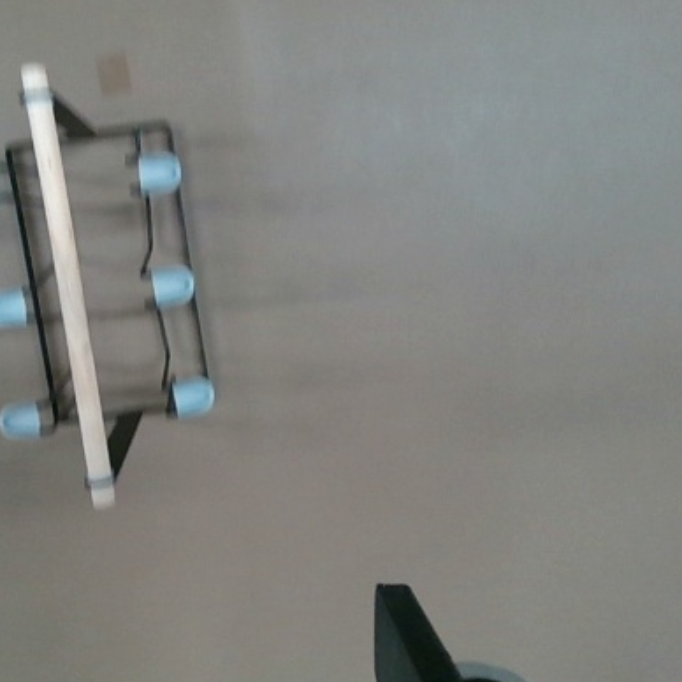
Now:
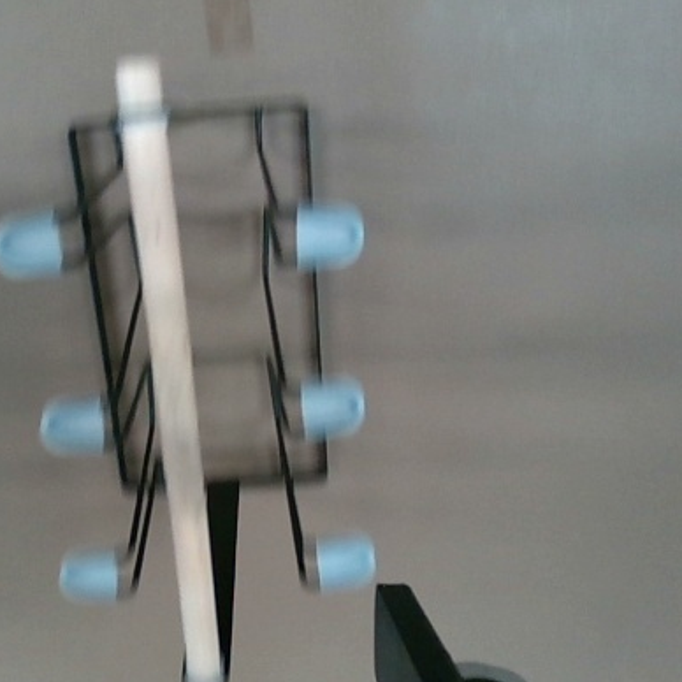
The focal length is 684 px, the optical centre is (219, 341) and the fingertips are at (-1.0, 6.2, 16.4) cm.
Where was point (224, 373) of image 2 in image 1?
[128, 325]
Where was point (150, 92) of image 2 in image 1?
[41, 81]
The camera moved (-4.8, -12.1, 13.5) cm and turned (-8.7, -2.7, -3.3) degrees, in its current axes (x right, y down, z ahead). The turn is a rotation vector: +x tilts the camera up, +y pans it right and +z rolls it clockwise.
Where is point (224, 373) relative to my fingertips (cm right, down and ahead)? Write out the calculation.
Same point in image 1: (128, 325)
Lens distortion: small
Corrected for the turn = (128, 325) rotated by (8.7, 2.7, 3.3) degrees = (164, 216)
Disparity in y = 216 - 373 = -157 px
Pixels from centre = 216 - 341 = -125 px
Depth = (focal length · move down - pixels from centre · move ahead) / disparity = (684 · (-12.1) - (-125) · 13.5) / (-157) = (-8276.4 - (-1687.5)) / (-157) = -6588.9 / (-157) = 42.0 cm
Right of the camera = (x - centre x) · depth / focal length = (224 - 219) · 42.0 / 684 = 0.3 cm
Down from the camera = (y - centre y) · depth / focal length = (373 - 341) · 42.0 / 684 = 2.0 cm
Offset = (right, down, depth) - fingertips = (0.3, 2.0, 42.0) - (-1.0, 6.2, 16.4) = (1.3, -4.2, 25.6) cm
Between the fingers? no
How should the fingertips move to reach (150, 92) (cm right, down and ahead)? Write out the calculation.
Same point in image 1: (41, 81)
Lens distortion: small
Corrected for the turn = (41, 81) rotated by (8.7, 2.7, 3.3) degrees = (82, -52)
Disparity in y = -52 - 92 = -144 px
Pixels from centre = -52 - 341 = -393 px
Depth = (focal length · move down - pixels from centre · move ahead) / disparity = (684 · (-12.1) - (-393) · 13.5) / (-144) = (-8276.4 - (-5305.5)) / (-144) = -2970.9 / (-144) = 20.6 cm
Right of the camera = (x - centre x) · depth / focal length = (150 - 219) · 20.6 / 684 = -2.1 cm
Down from the camera = (y - centre y) · depth / focal length = (92 - 341) · 20.6 / 684 = -7.5 cm
Offset = (right, down, depth) - fingertips = (-2.1, -7.5, 20.6) - (-1.0, 6.2, 16.4) = (-1.1, -13.7, 4.2) cm
Between the fingers? no
